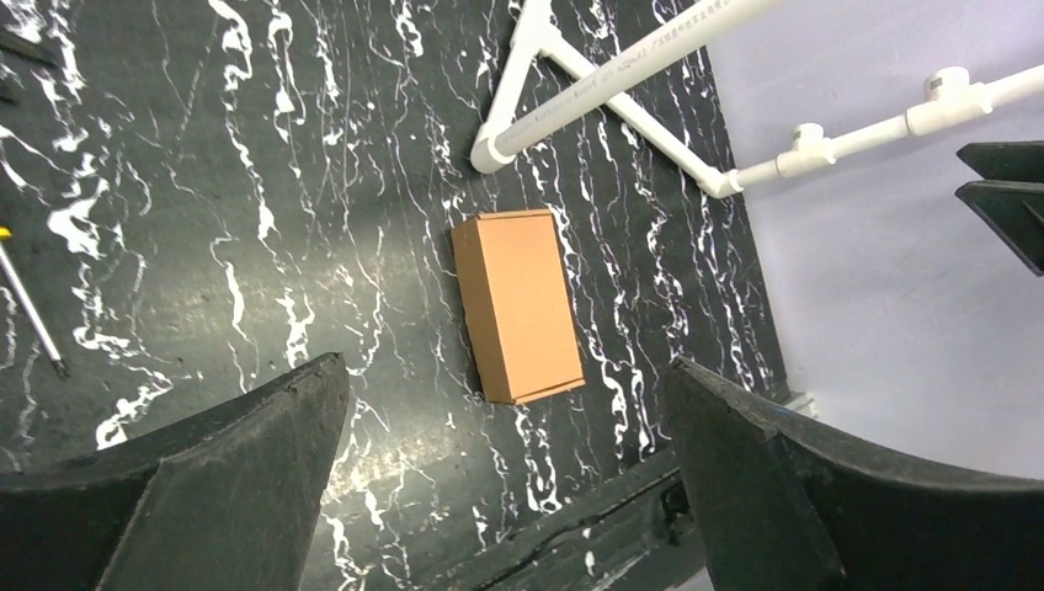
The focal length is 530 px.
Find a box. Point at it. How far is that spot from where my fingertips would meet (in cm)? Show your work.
Where the fingertips would meet: at (503, 364), depth ≈ 14.9 cm
Box: at (505, 243), depth ≈ 51.4 cm
Forward = object depth − fingertip depth = 51.4 − 14.9 = 36.5 cm
Right of the fingertips ≈ -0.4 cm
Down from the fingertips ≈ -7.3 cm
Straight-line distance = √(forward² + right² + down²) = √(36.5² + (-0.4)² + (-7.3)²) = 37.2 cm
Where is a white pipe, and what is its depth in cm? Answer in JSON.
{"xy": [646, 52], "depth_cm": 36.7}
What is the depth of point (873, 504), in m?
0.063
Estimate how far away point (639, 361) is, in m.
0.672
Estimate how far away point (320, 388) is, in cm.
12.8
